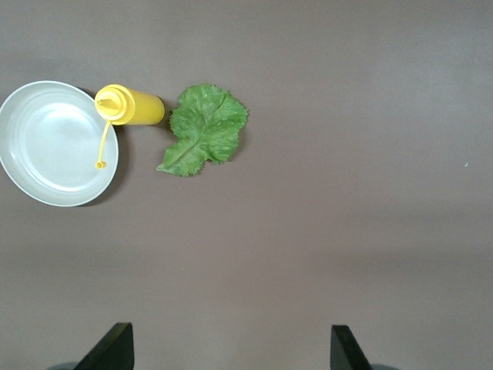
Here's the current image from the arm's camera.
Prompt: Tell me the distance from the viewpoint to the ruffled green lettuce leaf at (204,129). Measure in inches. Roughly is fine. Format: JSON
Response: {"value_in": 21}

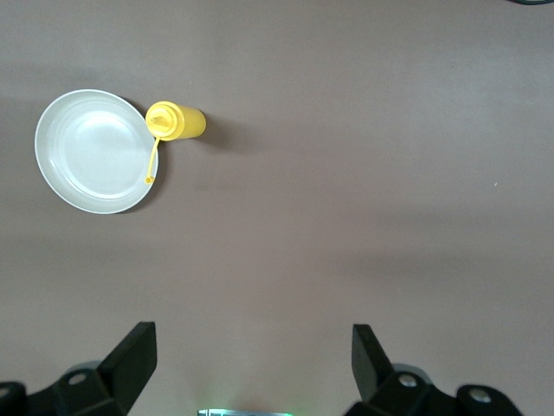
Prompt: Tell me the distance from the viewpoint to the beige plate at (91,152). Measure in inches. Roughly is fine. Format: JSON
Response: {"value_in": 22}

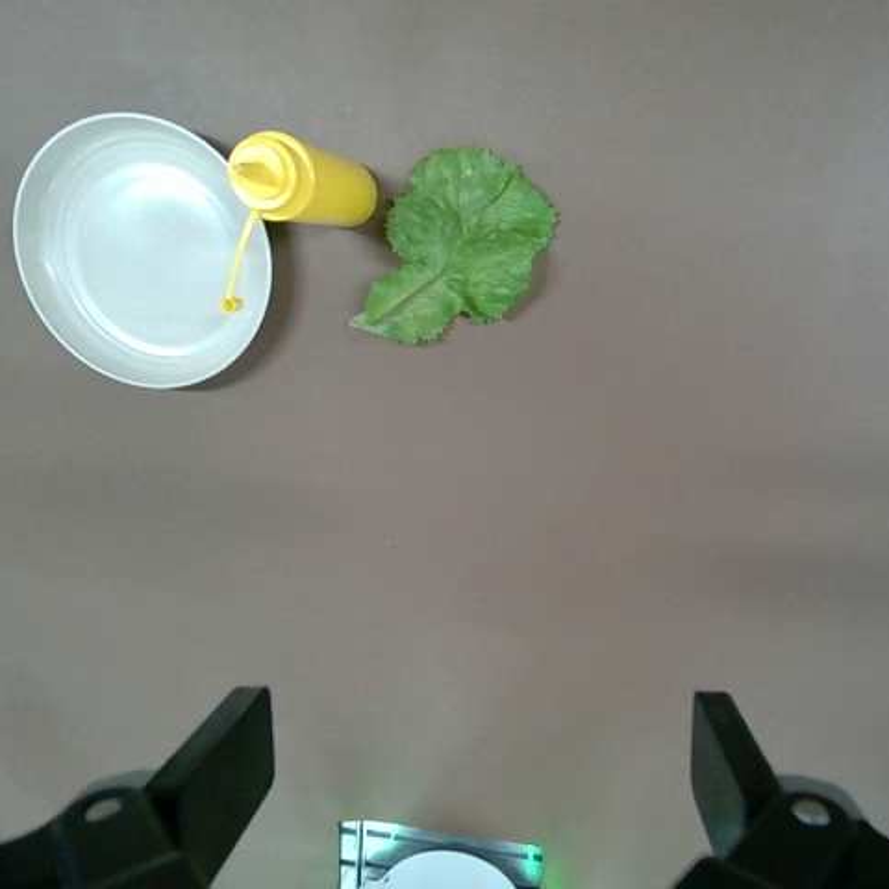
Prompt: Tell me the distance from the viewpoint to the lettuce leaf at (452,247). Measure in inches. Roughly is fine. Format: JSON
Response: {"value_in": 20}

